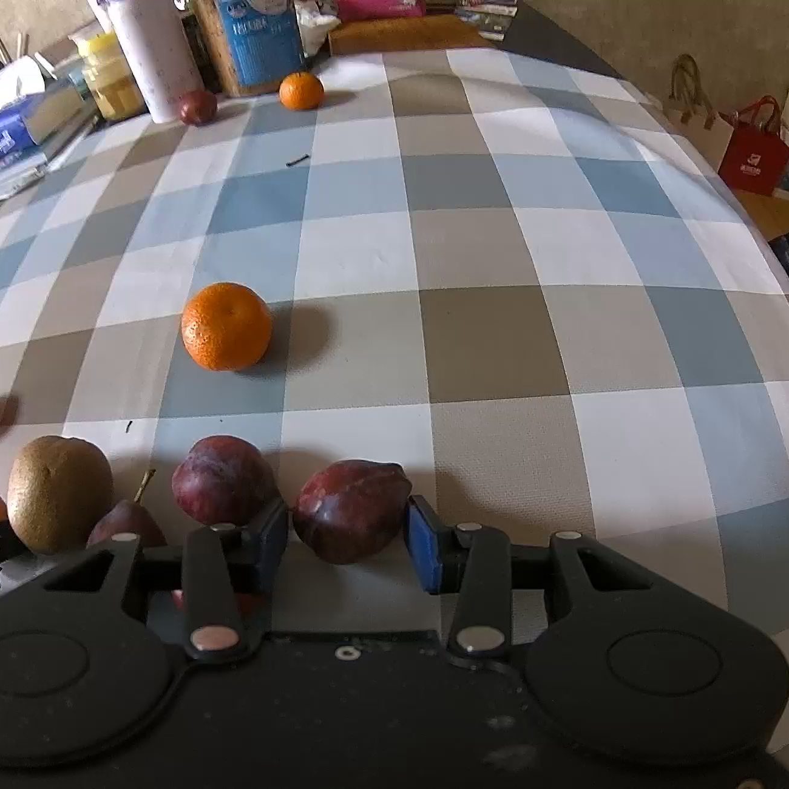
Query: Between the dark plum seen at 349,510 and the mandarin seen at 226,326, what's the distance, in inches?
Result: 4.4 inches
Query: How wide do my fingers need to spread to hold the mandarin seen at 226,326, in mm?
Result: 45 millimeters
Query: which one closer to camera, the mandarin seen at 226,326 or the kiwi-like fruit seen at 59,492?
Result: the kiwi-like fruit
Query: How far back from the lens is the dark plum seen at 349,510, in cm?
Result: 13.0 centimeters
